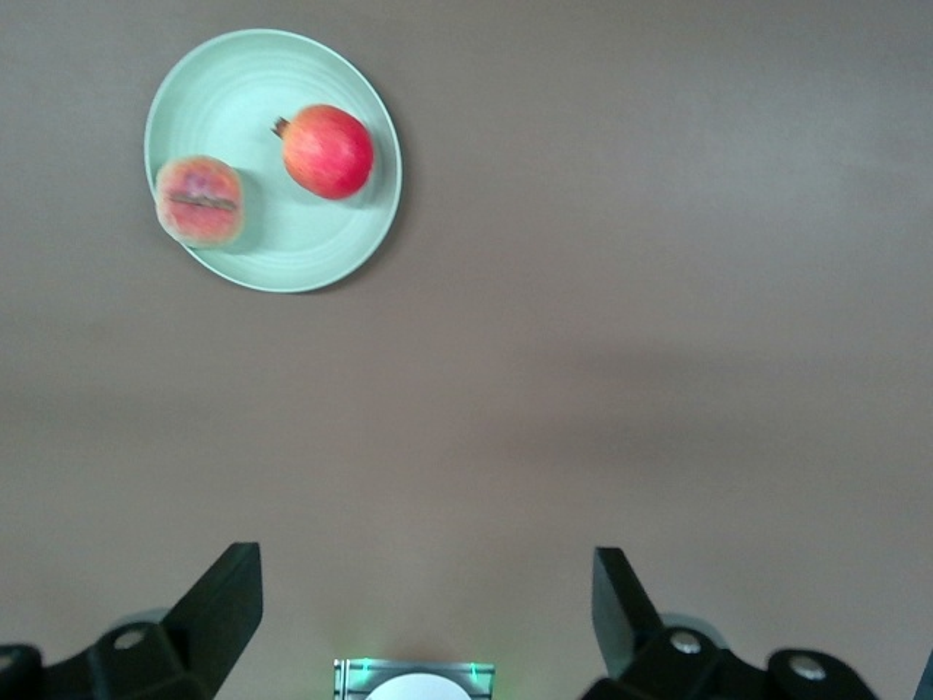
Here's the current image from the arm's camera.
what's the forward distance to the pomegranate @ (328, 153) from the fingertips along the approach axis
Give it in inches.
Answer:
12.6 inches
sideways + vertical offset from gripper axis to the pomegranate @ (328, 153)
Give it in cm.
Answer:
left by 10.2 centimetres / up by 18.6 centimetres
